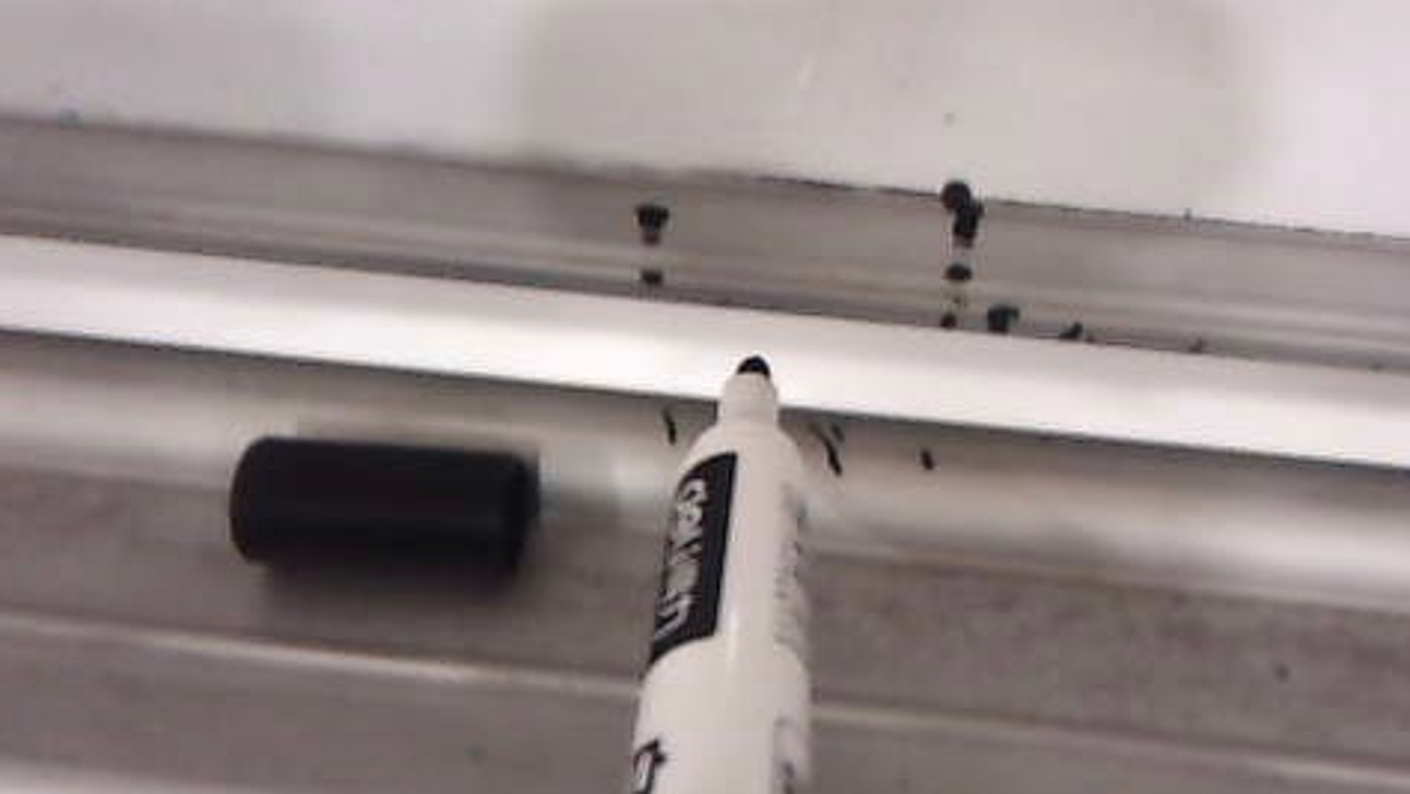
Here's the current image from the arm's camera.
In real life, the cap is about 35 millimetres long.
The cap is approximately 14 millimetres in width.
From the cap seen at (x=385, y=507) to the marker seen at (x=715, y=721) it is 66 millimetres.
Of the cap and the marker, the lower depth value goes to the marker.
